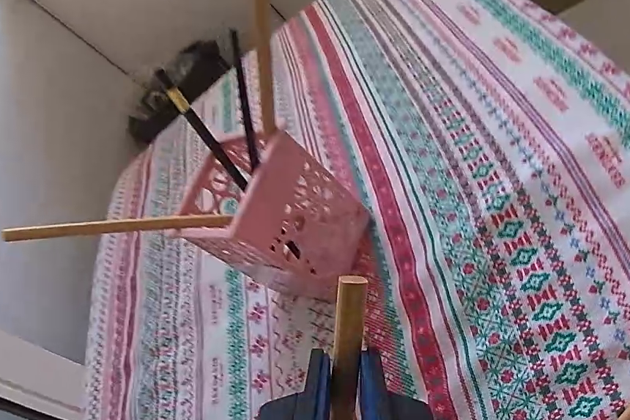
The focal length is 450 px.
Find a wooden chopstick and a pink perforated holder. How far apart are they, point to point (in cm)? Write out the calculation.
Wooden chopstick: pixel (171, 223), depth ≈ 25.3 cm
Pink perforated holder: pixel (294, 201), depth ≈ 25.5 cm
Gap in the image plane ≈ 7.4 cm
Depth gap = 25.5 − 25.3 = 0.2 cm
Distance = √(gap in the image plane² + depth gap²) = √(7.4² + 0.2²) = 7.4 cm
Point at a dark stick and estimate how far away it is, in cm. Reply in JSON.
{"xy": [253, 160], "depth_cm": 24.4}
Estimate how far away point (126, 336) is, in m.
0.44
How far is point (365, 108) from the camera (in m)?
0.37
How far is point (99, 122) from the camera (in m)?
0.85
